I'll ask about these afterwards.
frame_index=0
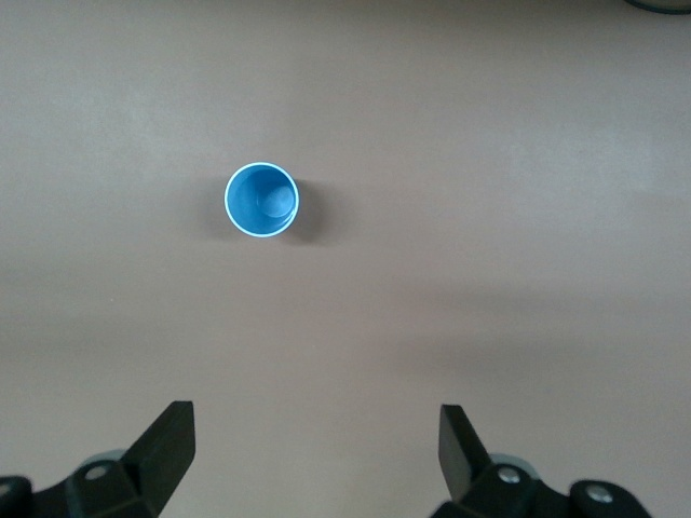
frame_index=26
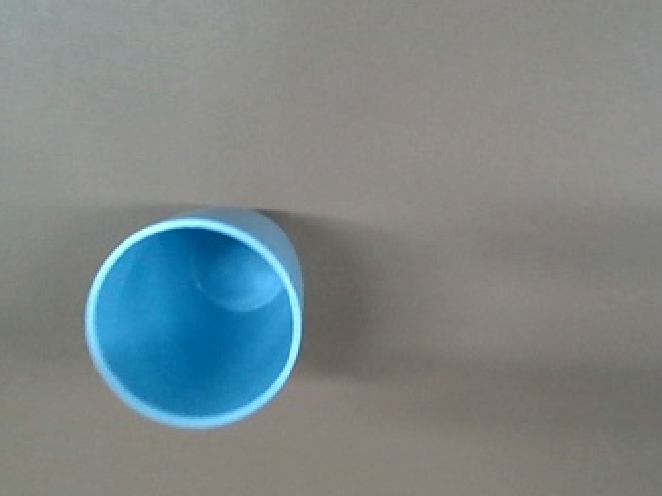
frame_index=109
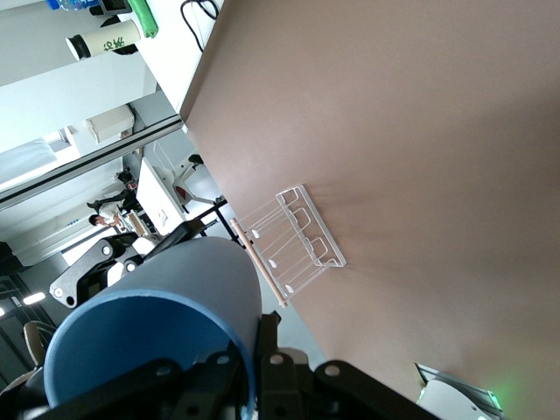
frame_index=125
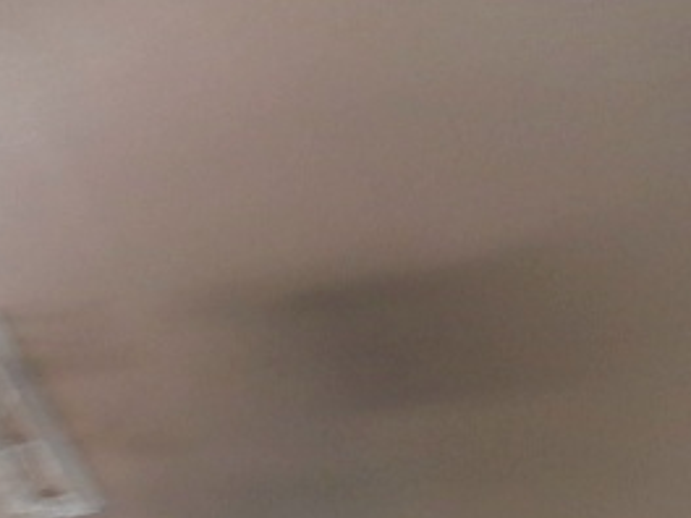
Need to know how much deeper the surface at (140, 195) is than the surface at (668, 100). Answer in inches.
9.5 inches
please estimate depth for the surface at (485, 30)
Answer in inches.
19.7 inches
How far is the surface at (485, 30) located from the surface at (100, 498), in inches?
25.9 inches
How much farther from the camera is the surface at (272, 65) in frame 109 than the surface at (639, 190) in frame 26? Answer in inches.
11.7 inches
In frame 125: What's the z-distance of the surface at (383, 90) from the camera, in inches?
21.6 inches
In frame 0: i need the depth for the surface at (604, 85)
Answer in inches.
21.0 inches
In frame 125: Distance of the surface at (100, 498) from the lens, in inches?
38.1 inches
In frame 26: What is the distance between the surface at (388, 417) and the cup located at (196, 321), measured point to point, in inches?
4.4 inches
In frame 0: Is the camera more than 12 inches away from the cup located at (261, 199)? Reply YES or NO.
YES
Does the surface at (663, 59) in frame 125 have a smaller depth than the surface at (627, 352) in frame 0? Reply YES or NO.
YES
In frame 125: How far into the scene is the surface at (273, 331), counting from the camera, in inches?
27.4 inches
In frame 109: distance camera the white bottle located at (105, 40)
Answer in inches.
43.2 inches
